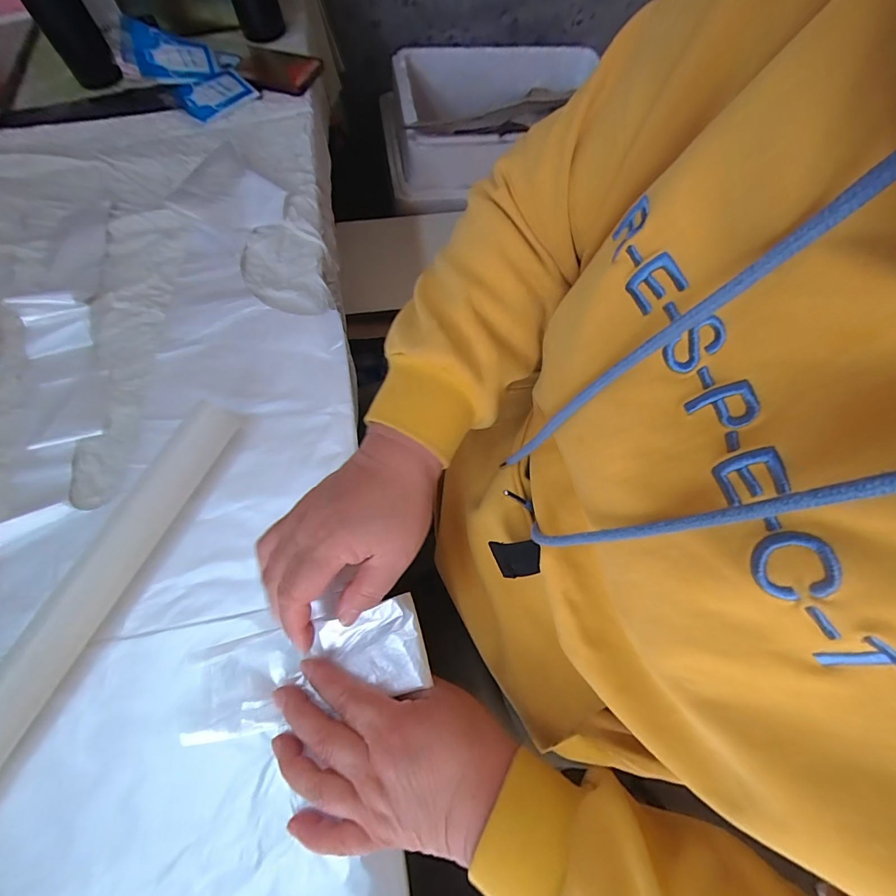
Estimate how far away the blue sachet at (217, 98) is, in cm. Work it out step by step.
Edges: (181, 108), (244, 79)
Real size: about 9.0 cm
Size in pixels = sqrt((244 - 181)^2 + (108 - 79)^2) = 69 px
Focal length: about 430 px
Distance from the camera = focal length * real size / size in pixels = 430 * 9.0 / 69 = 56.1 cm
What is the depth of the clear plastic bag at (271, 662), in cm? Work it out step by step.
Edges: (179, 709), (424, 644)
Real size: about 18.1 cm
Size in pixels = sqrt((424 - 179)^2 + (709 - 644)^2) = 253 px
Distance from the camera = focal length * real size / size in pixels = 430 * 18.1 / 253 = 30.8 cm
